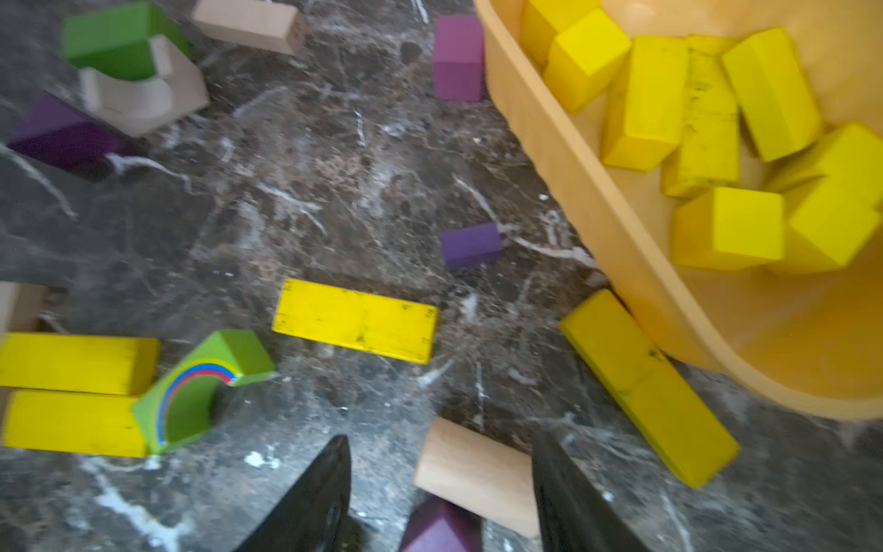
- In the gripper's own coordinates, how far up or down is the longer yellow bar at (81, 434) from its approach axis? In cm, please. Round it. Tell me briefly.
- It's 6 cm down.
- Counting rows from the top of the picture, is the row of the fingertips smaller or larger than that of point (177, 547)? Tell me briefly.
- The row number is smaller for the fingertips.
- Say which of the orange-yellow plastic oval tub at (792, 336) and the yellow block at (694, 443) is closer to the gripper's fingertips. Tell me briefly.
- The yellow block is the nearer one.
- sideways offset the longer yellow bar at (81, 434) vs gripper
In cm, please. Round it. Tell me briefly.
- It's 20 cm left.
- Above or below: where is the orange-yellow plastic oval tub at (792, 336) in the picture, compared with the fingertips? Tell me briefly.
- The orange-yellow plastic oval tub at (792, 336) appears above the fingertips in the picture.
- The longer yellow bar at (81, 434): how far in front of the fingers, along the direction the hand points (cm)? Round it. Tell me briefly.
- The longer yellow bar at (81, 434) is 5 cm ahead.
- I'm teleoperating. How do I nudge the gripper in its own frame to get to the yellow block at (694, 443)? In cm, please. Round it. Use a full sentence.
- The gripper should go 12 cm right, 5 cm down and 4 cm forward.
